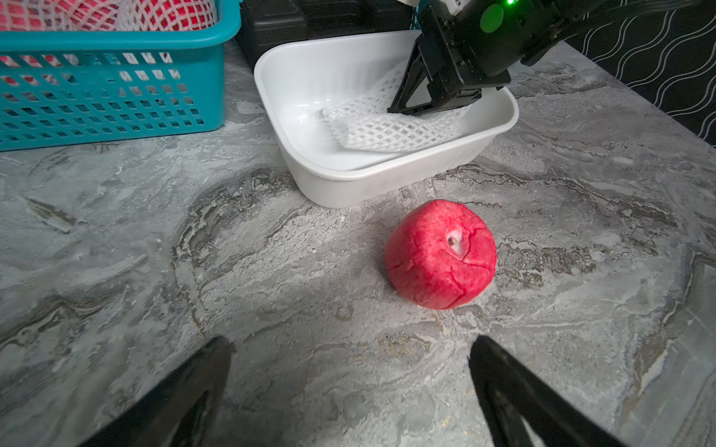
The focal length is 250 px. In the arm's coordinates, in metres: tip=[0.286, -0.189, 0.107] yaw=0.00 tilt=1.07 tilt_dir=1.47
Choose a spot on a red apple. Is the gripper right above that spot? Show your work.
Red apple: at (441, 250)
Spot straight below the gripper: (330, 370)
Error right in the image ≈ 0.061 m
Error up in the image ≈ 0.057 m
Image right, in the arm's axes = (cos(yaw), sin(yaw)) = (cos(0.00), sin(0.00)) = (1.000, 0.000)
Image up, in the arm's axes = (-sin(yaw), cos(yaw)) = (0.000, 1.000)
Move = error right · image right + error up · image up = 0.061 · (1.000, 0.000) + 0.057 · (0.000, 1.000) = (0.061, 0.057) m
New position = tip + move = (0.286, -0.189) + (0.061, 0.057) = (0.347, -0.132) m
Distance to move = √(0.061² + 0.057²) = 0.083 m
Lined up (within 0.02 m)? 0.083 ≥ 0.02, so no
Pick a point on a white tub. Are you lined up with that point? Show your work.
White tub: at (309, 73)
Spot straight below the gripper: (330, 370)
Error right in the image ≈ -0.037 m
Error up in the image ≈ 0.250 m
Image right, in the arm's axes = (cos(yaw), sin(yaw)) = (cos(0.00), sin(0.00)) = (1.000, 0.000)
Image up, in the arm's axes = (-sin(yaw), cos(yaw)) = (0.000, 1.000)
Move = error right · image right + error up · image up = -0.037 · (1.000, 0.000) + 0.250 · (0.000, 1.000) = (-0.037, 0.250) m
New position = tip + move = (0.286, -0.189) + (-0.037, 0.250) = (0.249, 0.061) m
Distance to move = √((-0.037)² + 0.250²) = 0.253 m
Lined up (within 0.02 m)? 0.253 ≥ 0.02, so no
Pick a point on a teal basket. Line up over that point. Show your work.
Teal basket: at (103, 86)
Spot straight below the gripper: (330, 370)
Error right in the image ≈ -0.183 m
Error up in the image ≈ 0.167 m
Image right, in the arm's axes = (cos(yaw), sin(yaw)) = (cos(0.00), sin(0.00)) = (1.000, 0.000)
Image up, in the arm's axes = (-sin(yaw), cos(yaw)) = (0.000, 1.000)
Move = error right · image right + error up · image up = -0.183 · (1.000, 0.000) + 0.167 · (0.000, 1.000) = (-0.183, 0.167) m
New position = tip + move = (0.286, -0.189) + (-0.183, 0.167) = (0.103, -0.022) m
Distance to move = √((-0.183)² + 0.167²) = 0.248 m
Lined up before moving (within 0.02 m)? 0.248 ≥ 0.02, so no
